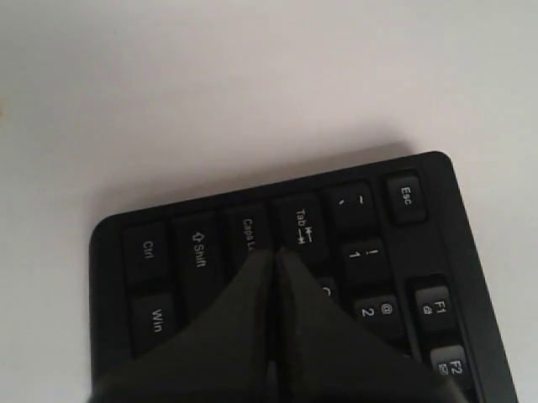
From the hand camera's perspective, the keyboard at 380,230 is offset from the gripper centerline by 7 millimeters up.
Only counting the approach direction, the keyboard at 380,230 is forward of the fingertip plane by 31 millimeters.
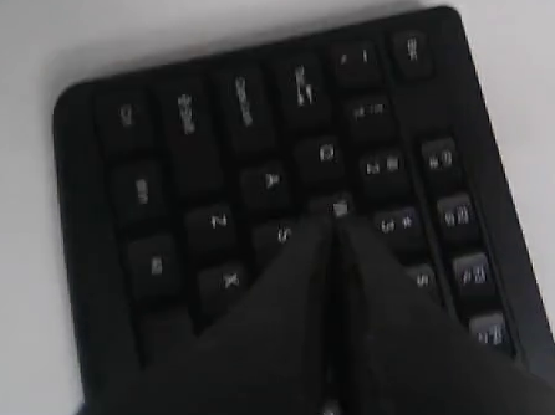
Only counting the approach direction, the keyboard at 193,162 is forward of the fingertip plane by 77 millimeters.
